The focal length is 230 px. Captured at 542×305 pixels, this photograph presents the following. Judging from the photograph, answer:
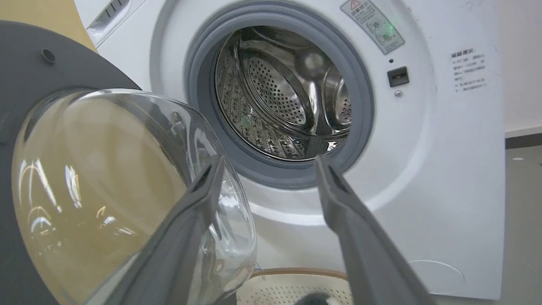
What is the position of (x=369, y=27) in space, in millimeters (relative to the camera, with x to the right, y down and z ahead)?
(119, -151, 274)

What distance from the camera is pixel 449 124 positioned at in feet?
0.92

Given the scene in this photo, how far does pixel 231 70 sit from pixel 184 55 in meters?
0.35

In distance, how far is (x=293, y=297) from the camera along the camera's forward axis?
1.720ft

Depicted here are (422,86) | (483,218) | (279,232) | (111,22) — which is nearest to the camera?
(422,86)

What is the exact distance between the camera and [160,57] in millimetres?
409

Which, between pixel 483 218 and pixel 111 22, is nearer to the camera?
pixel 483 218

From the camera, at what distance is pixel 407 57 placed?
274 mm

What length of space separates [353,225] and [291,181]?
387 millimetres

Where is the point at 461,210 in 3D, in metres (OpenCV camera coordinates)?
(0.281, 0.086, 0.336)

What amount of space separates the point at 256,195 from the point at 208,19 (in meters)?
0.36

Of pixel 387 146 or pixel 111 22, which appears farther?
pixel 111 22

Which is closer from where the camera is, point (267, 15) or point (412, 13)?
point (412, 13)

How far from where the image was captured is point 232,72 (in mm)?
732

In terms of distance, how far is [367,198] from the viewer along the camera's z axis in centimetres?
40.7

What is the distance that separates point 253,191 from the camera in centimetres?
52.5

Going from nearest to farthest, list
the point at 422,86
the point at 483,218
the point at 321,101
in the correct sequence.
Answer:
the point at 422,86 → the point at 483,218 → the point at 321,101

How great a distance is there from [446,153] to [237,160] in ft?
1.19

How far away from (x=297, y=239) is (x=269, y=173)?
17.1 centimetres

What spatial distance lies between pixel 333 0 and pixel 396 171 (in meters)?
0.26

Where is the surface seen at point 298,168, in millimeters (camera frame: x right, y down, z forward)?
(57, 33, 470)

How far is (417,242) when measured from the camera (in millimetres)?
401

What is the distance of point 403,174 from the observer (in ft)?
1.16
